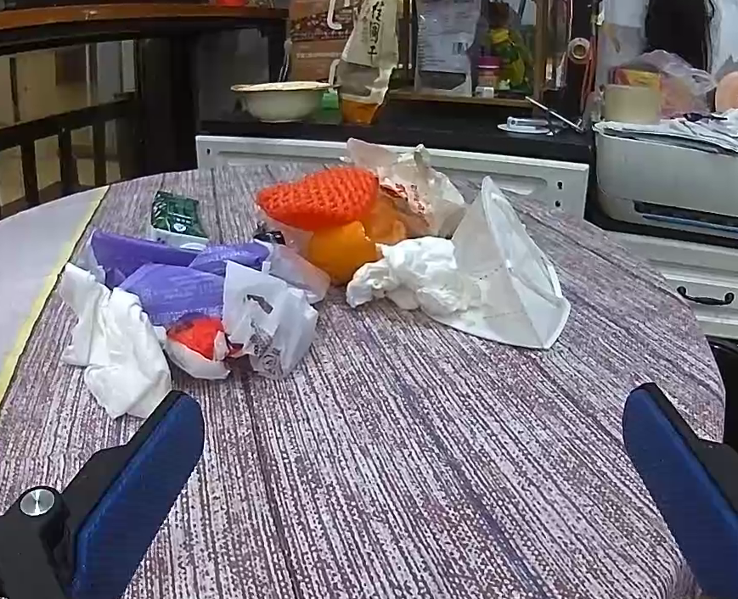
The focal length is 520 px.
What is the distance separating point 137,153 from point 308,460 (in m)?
1.621

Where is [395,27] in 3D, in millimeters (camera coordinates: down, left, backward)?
(-476, -40, -828)

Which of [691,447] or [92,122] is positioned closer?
[691,447]

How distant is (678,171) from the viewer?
68.5cm

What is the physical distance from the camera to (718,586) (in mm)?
61

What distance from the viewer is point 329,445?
0.253 m

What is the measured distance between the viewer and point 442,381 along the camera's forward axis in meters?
0.298

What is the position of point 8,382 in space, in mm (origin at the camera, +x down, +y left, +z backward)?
(61, 237, -281)

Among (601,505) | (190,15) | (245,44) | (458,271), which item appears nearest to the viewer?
(601,505)

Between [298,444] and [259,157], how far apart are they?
33.33 inches

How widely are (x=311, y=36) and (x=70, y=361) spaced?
3.491ft

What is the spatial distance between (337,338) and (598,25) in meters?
0.987

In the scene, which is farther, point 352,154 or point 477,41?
point 477,41

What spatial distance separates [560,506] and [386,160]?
0.931 ft

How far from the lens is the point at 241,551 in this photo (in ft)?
0.629

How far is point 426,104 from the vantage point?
106.2 cm

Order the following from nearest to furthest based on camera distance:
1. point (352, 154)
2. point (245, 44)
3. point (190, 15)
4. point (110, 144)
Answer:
point (352, 154), point (190, 15), point (245, 44), point (110, 144)

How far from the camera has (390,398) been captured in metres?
0.284

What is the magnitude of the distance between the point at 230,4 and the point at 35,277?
94.3cm

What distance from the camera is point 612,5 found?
0.950m

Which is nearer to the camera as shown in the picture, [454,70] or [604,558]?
[604,558]

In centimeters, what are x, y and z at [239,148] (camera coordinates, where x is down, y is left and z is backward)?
(-30.2, 26.8, -100.7)

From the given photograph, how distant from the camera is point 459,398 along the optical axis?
283mm
